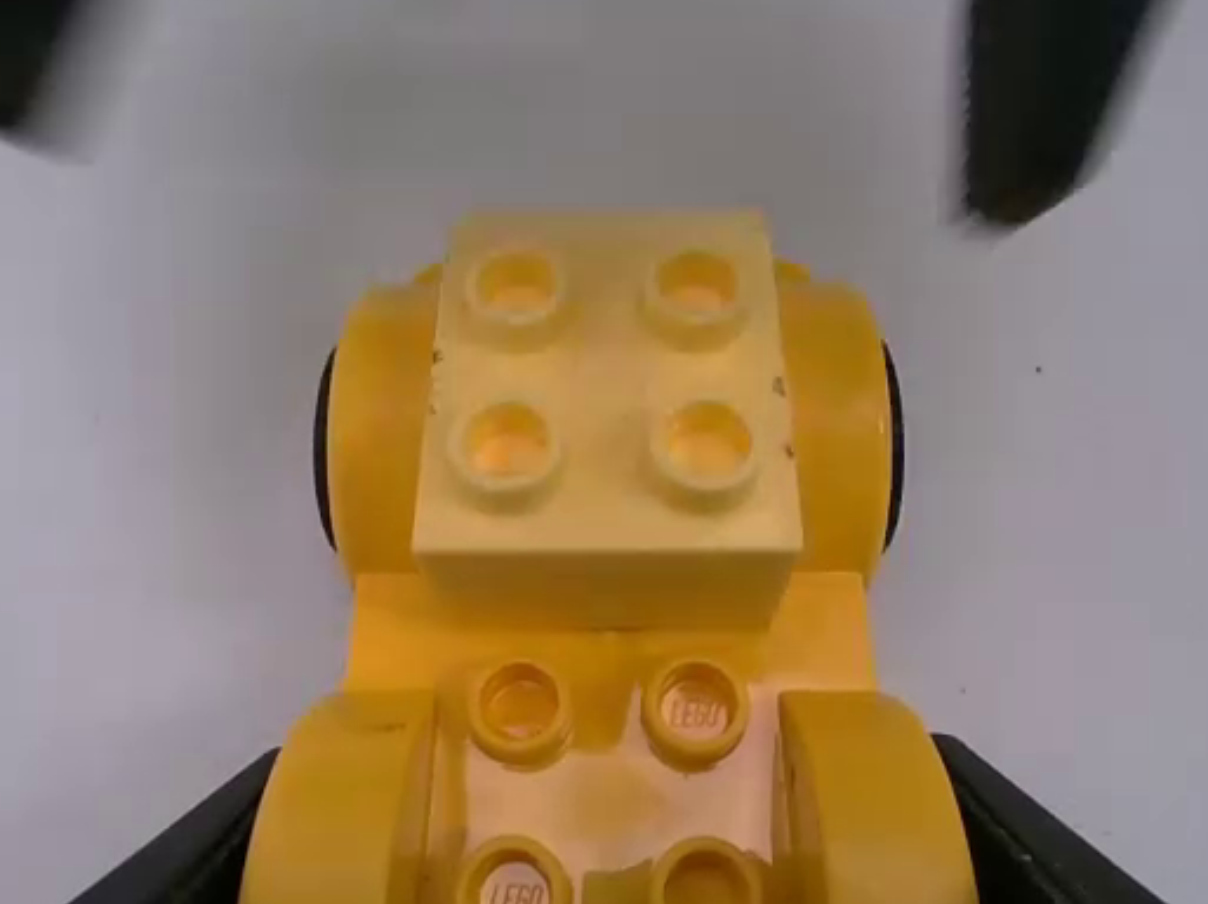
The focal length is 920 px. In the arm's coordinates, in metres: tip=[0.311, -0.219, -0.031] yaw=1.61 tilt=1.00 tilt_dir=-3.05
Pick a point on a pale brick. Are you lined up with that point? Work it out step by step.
Pale brick: at (608, 474)
Going straight down, the gripper lands at: (609, 794)
Gap right in the picture ≈ 0.003 m
Gap up in the picture ≈ 0.019 m
Picture right, in the arm's axes = (cos(yaw), sin(yaw)) = (cos(1.61), sin(1.61)) = (-0.039, 0.999)
Picture up, in the arm's axes = (-sin(yaw), cos(yaw)) = (-0.999, -0.039)
Move = gap right × picture right + gap up × picture up = 0.003 × (-0.039, 0.999) + 0.019 × (-0.999, -0.039) = (-0.019, 0.002) m
Target = tip + move = (0.311, -0.219) + (-0.019, 0.002) = (0.292, -0.217) m
Distance to move = √((-0.019)² + 0.002²) = 0.019 m
Lined up (within 0.02 m)? 0.019 < 0.02, so yes
